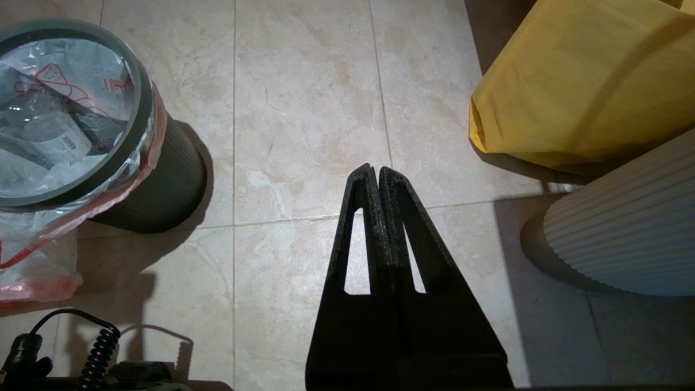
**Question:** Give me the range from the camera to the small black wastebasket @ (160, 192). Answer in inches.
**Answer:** ~22.6 inches

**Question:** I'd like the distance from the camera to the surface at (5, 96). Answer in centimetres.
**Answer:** ~49.2 centimetres

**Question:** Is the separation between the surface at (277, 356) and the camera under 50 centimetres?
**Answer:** no

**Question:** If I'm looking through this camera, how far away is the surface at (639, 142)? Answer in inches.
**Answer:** ~20.9 inches

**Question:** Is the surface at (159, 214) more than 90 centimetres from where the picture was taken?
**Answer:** no

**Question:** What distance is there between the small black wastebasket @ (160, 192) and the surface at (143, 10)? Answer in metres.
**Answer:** ~0.546 metres

